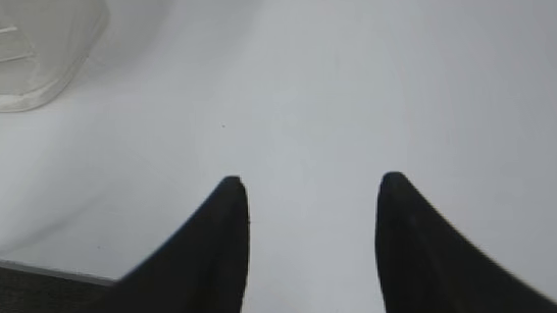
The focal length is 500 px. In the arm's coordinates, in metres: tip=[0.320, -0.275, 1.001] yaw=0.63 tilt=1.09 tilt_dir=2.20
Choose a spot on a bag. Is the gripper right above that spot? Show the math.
Bag: pixel (37, 17)
Spot straight below the gripper: below the image
Gap right in the image ≈ -0.192 m
Gap up in the image ≈ 0.223 m
Image right, in the arm's axes = (cos(yaw), sin(yaw)) = (cos(0.63), sin(0.63)) = (0.808, 0.589)
Image up, in the arm's axes = (-sin(yaw), cos(yaw)) = (-0.589, 0.808)
Move = gap right * image right + gap up * image up = -0.192 * (0.808, 0.589) + 0.223 * (-0.589, 0.808) = (-0.286, 0.067) m
Goal = tip + move = (0.320, -0.275) + (-0.286, 0.067) = (0.034, -0.208) m
Distance to move = sqrt((-0.286)^2 + 0.067^2) = 0.294 m
Lined up (within 0.02 m)? 0.294 >= 0.02, so no
